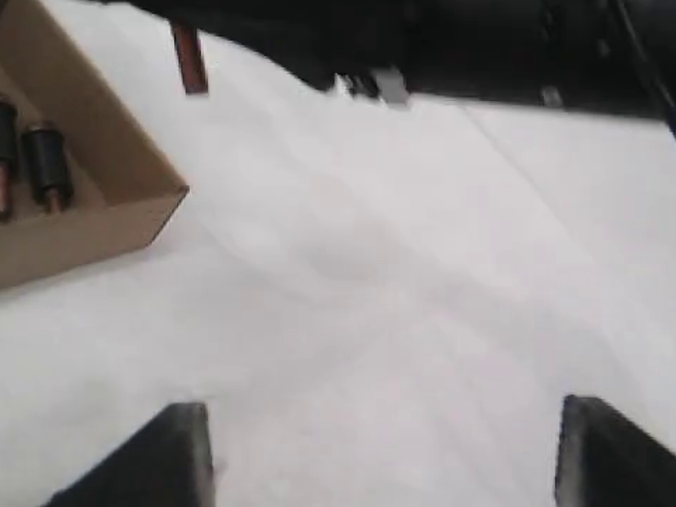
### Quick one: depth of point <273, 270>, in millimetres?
402 millimetres, roughly.

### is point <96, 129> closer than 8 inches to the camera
No.

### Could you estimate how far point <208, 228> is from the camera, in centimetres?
The depth is 39.5 centimetres.

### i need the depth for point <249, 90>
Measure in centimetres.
50.9 centimetres.

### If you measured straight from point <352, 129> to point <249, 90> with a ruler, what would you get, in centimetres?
roughly 9.0 centimetres

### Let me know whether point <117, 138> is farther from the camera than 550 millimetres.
No.

